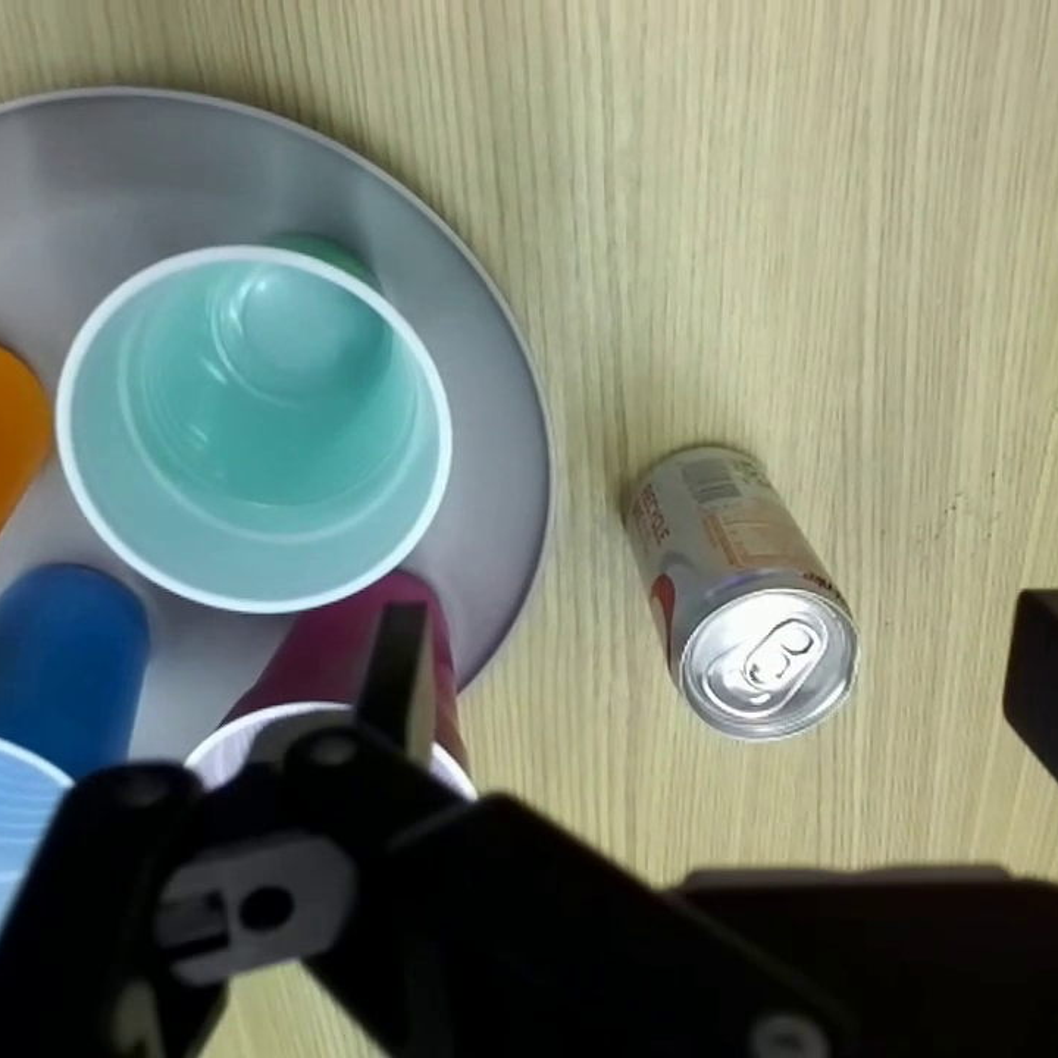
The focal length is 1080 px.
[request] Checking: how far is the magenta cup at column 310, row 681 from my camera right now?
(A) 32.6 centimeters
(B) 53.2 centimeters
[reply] (A)
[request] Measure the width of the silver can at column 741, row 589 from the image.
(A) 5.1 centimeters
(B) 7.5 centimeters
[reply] (A)
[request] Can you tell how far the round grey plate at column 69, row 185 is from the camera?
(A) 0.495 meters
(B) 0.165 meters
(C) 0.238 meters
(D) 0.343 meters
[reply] (D)
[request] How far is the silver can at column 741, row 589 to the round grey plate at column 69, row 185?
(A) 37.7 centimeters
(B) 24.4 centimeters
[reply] (B)
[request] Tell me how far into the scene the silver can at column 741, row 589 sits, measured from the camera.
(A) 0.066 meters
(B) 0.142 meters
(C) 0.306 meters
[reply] (C)
